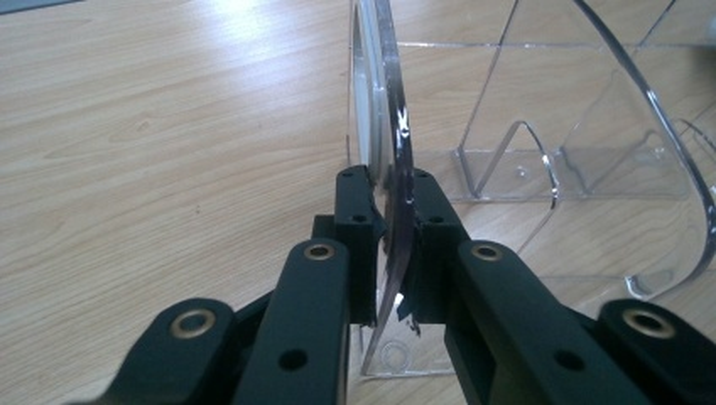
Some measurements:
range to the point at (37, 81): 0.287 meters
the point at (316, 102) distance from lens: 0.289 meters
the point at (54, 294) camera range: 0.194 meters
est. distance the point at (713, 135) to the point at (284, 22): 0.375 meters
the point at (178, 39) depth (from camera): 0.328 meters
